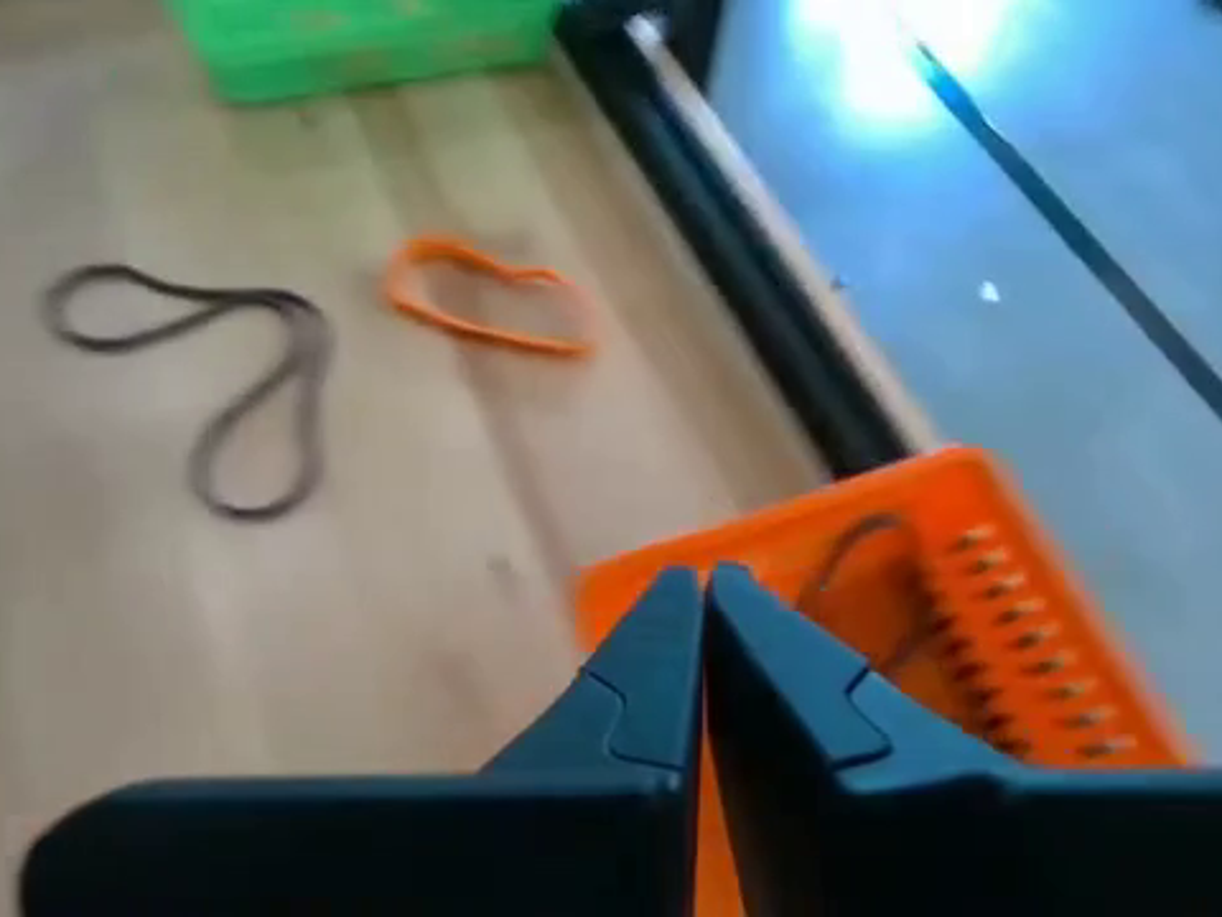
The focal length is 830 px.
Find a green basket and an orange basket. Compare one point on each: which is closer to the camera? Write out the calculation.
Green basket: at (286, 49), depth ≈ 29.3 cm
Orange basket: at (907, 556), depth ≈ 22.5 cm
Compare the depths: 22.5 < 29.3
Answer: orange basket
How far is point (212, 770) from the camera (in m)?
0.20
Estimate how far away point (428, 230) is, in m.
0.29
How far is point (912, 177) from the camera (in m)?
1.70
